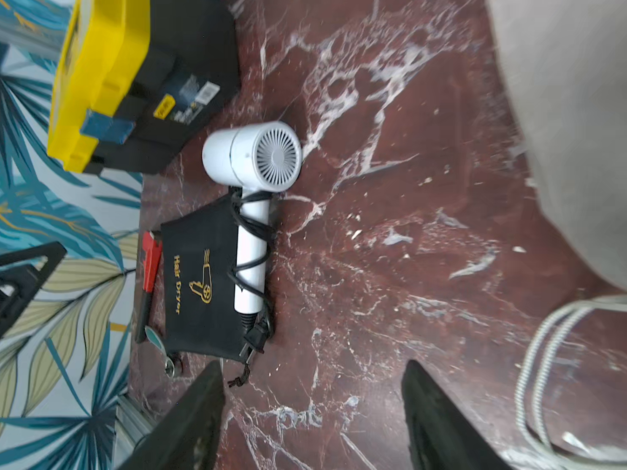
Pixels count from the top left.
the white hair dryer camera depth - 10.9 inches
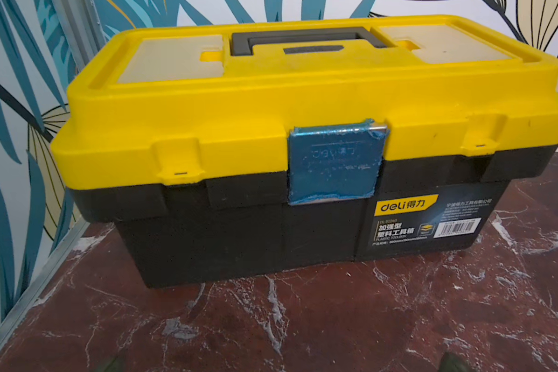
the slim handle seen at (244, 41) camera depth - 10.6 inches
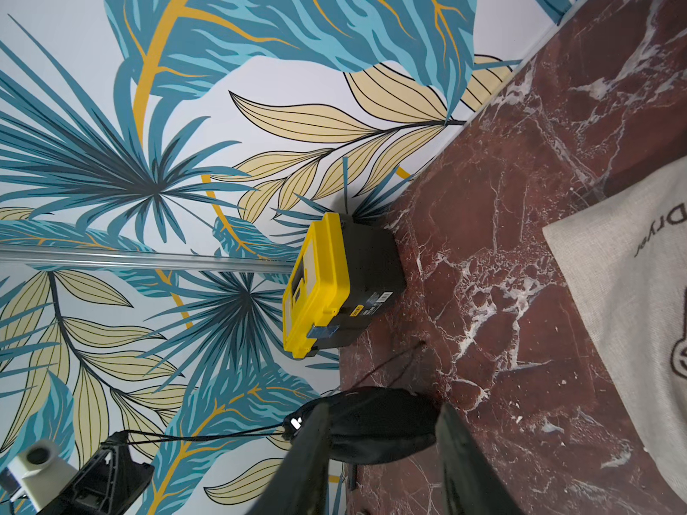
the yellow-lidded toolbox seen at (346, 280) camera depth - 19.7 inches
